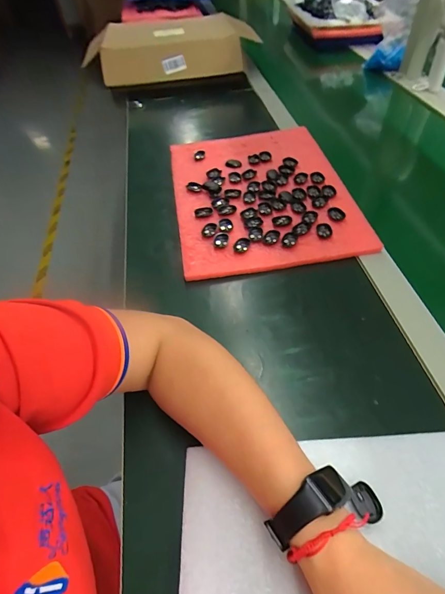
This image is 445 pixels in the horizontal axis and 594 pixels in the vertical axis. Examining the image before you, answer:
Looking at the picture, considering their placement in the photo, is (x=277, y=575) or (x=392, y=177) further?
(x=392, y=177)

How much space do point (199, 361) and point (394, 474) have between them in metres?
0.182

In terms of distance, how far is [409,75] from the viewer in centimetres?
84.7

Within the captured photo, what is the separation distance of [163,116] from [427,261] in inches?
33.88

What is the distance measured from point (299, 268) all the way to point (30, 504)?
1.155ft

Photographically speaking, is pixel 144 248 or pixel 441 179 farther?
pixel 441 179

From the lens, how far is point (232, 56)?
0.855 meters

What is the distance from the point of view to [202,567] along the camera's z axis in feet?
0.773

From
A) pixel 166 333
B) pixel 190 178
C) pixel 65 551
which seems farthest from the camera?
pixel 190 178

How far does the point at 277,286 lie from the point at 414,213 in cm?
80.9

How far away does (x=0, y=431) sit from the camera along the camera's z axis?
19.8 centimetres

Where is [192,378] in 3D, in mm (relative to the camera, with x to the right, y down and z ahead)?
(-23, 65, 271)

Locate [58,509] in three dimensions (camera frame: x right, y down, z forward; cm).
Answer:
(-10.8, 14.0, 22.3)

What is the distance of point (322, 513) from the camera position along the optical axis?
20.4cm

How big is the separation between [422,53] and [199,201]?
0.720 meters

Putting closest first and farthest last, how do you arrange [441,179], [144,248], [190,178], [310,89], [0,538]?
[0,538] < [144,248] < [190,178] < [441,179] < [310,89]

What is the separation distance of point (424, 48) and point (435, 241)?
0.483m

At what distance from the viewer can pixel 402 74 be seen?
85.8 cm

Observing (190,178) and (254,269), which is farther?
(190,178)

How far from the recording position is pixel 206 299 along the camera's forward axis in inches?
16.63

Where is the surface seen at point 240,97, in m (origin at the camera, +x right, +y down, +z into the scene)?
(0.042, -0.452, 0.802)

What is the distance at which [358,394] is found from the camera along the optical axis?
31.7 cm

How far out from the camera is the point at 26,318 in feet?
0.753
